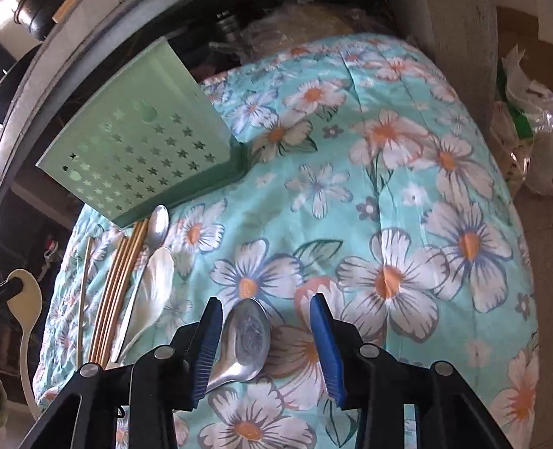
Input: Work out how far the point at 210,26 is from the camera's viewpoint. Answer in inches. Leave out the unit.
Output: 24.3
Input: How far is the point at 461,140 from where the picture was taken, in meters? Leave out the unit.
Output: 0.152
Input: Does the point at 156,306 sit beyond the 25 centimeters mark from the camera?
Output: no
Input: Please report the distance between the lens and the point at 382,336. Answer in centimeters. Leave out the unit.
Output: 11.7
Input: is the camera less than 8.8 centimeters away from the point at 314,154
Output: no
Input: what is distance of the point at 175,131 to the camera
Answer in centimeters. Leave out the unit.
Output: 19.5
